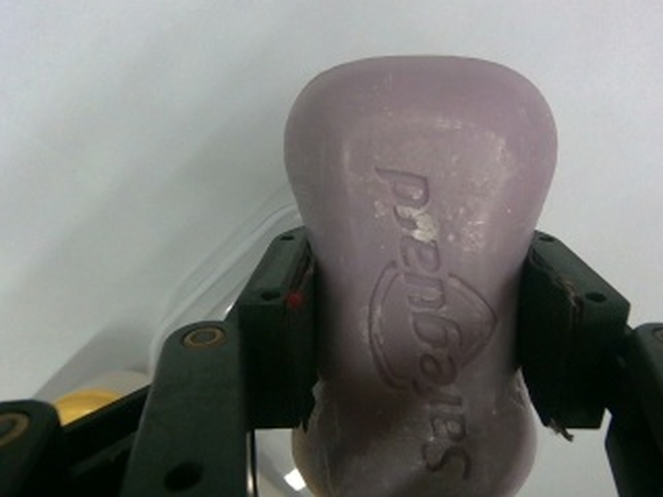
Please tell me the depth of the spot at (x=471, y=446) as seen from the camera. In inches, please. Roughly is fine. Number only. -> 3
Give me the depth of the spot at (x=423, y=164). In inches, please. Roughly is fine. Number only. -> 3
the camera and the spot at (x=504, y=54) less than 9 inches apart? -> yes
